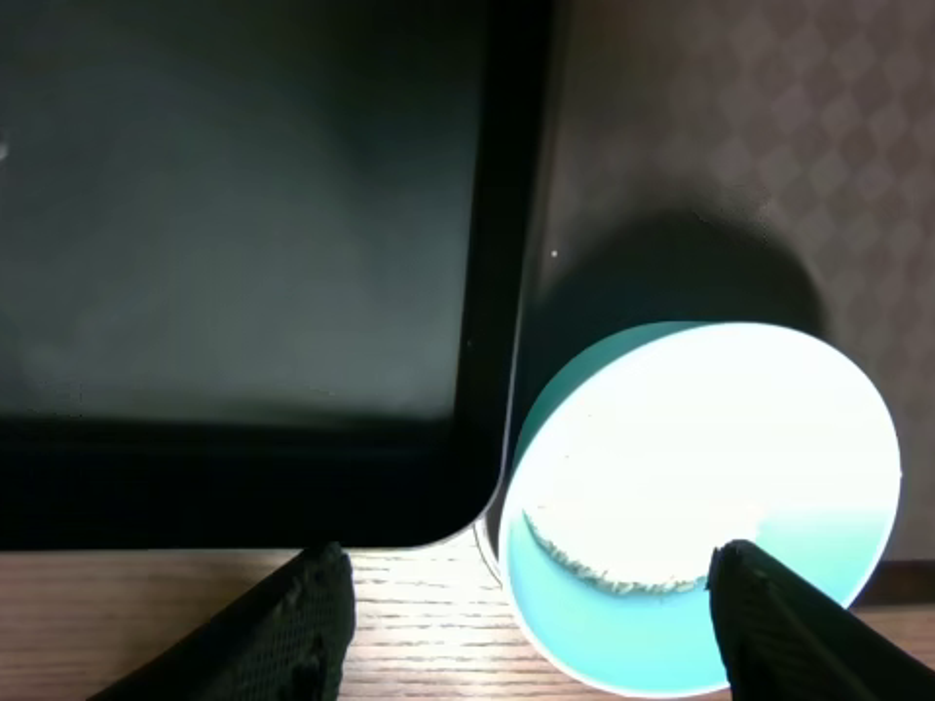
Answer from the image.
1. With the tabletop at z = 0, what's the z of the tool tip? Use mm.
104
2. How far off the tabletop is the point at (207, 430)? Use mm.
0
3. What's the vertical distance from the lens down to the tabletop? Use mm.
179
